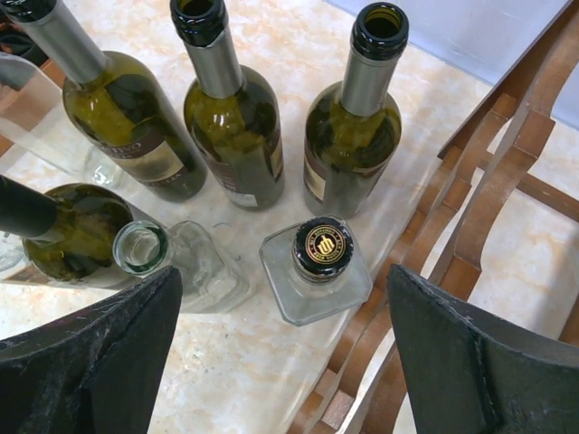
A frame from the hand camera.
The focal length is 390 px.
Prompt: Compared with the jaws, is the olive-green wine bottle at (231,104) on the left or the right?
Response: left

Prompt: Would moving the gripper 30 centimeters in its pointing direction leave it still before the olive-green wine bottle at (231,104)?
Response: no

